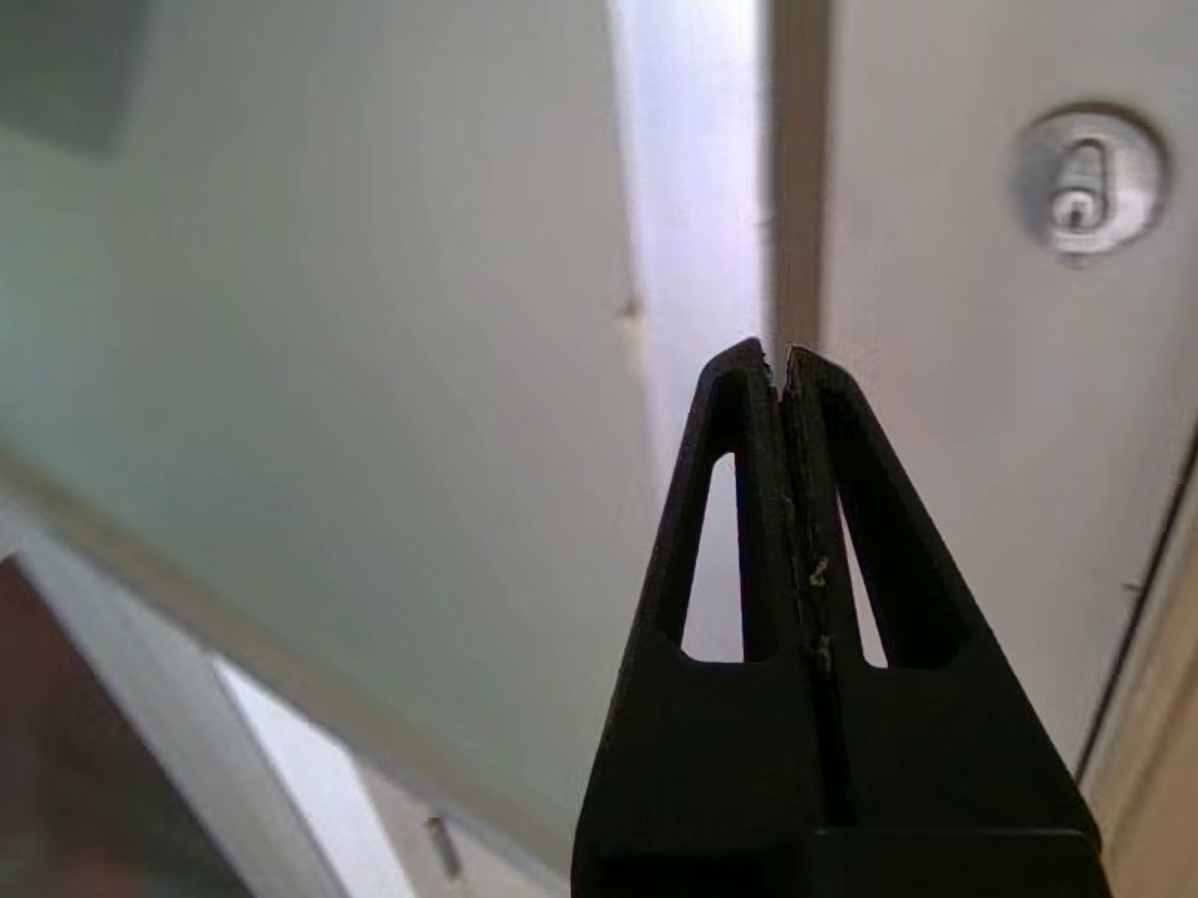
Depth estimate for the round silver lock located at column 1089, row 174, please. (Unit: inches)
Roughly 12.5 inches from the viewpoint.
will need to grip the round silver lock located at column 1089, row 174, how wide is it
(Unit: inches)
Approximately 1.8 inches.
